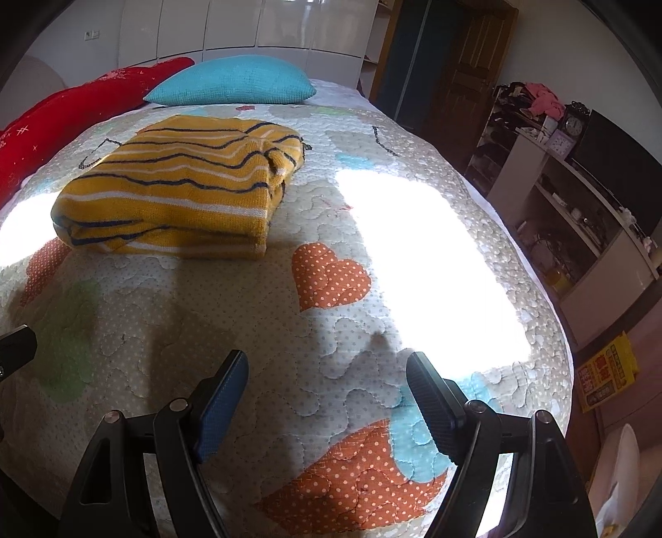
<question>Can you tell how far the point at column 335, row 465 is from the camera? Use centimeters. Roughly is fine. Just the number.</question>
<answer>10</answer>
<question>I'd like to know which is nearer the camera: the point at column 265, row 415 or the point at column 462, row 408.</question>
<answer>point at column 462, row 408</answer>
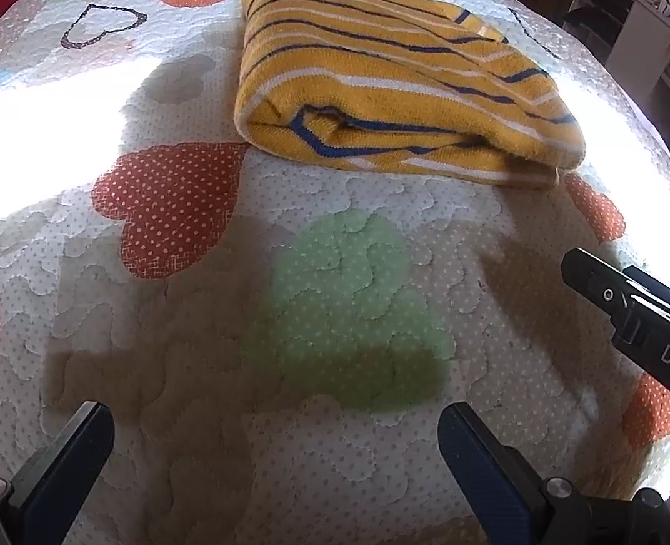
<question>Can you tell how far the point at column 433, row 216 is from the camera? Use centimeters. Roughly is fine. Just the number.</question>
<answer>20</answer>
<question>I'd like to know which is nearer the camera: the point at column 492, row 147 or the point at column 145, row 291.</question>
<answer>point at column 145, row 291</answer>
